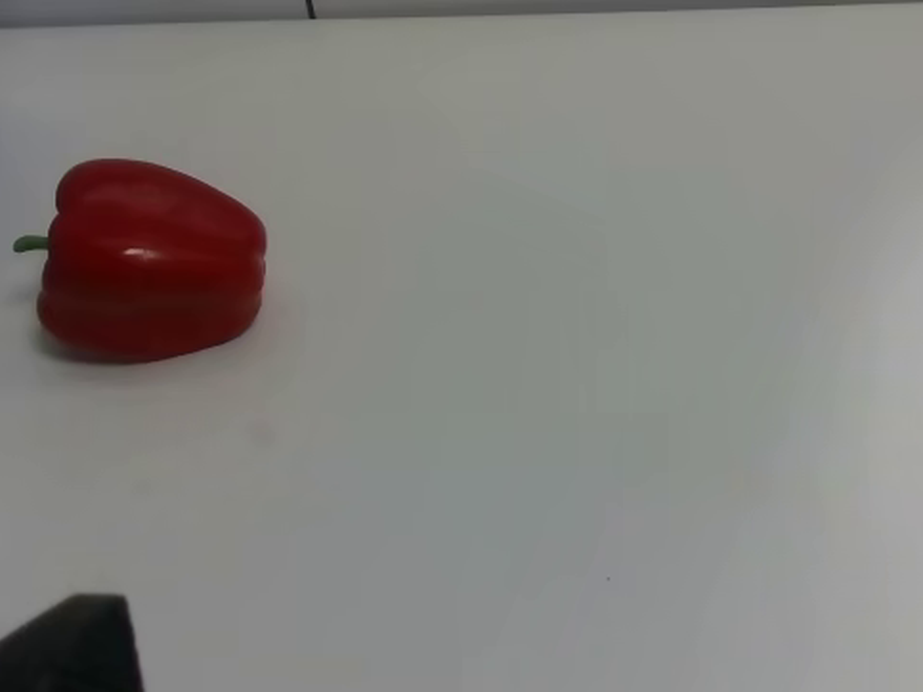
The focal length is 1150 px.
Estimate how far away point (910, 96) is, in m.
0.62
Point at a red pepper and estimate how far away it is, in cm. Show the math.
Location: (150, 262)
Edges: (140, 362), (170, 169)
Span in pixels = sqrt((170 - 140)^2 + (362 - 169)^2) = 195 px
Real span: about 8.1 cm
Distance from the camera = focal length * real span / span in pixels = 1150 * 8.1 / 195 = 47.8 cm
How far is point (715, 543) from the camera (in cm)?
44.0
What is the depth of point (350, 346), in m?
0.51
